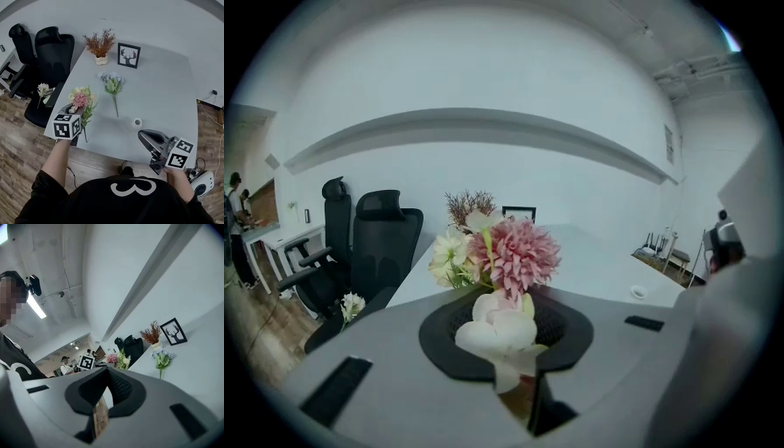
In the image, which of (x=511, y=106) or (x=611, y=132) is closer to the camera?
(x=511, y=106)

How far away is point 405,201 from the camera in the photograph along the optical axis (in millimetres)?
780

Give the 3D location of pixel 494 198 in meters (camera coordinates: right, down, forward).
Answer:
(-0.051, -0.150, 0.871)

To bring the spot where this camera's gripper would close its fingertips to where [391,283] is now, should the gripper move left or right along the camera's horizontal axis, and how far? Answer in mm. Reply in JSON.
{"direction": "left", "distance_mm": 574}

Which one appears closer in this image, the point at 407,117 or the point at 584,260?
the point at 584,260

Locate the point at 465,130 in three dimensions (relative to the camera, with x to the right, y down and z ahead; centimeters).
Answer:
(-23.5, -58.7, 73.8)

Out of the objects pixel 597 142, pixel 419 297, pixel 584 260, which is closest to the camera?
pixel 419 297

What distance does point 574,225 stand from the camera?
986 mm

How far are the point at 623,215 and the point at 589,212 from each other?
54.6cm

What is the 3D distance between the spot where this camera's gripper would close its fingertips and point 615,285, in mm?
475

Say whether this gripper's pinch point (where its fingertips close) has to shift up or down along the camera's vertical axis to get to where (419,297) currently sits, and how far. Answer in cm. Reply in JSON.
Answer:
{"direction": "down", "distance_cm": 15.6}

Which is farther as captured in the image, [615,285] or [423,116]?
[423,116]

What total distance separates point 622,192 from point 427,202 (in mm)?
1741

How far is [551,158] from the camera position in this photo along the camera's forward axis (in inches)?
34.12

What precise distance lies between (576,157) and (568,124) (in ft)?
0.988

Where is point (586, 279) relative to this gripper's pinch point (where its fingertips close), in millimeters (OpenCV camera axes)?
(285, 152, 281)

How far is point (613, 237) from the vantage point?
115.7 centimetres

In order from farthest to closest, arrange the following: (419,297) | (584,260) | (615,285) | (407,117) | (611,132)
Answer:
(611,132), (407,117), (584,260), (615,285), (419,297)

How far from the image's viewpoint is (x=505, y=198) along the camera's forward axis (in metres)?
0.881

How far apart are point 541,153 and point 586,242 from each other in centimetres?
65.8

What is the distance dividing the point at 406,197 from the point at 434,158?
323mm

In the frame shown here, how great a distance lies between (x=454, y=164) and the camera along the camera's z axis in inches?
30.73

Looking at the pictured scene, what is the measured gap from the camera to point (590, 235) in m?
0.789

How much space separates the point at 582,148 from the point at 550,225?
0.678 m

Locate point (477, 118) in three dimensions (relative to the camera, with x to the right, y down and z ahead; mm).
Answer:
(-152, -643, 702)

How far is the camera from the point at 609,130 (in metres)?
0.720

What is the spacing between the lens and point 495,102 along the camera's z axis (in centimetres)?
58.7
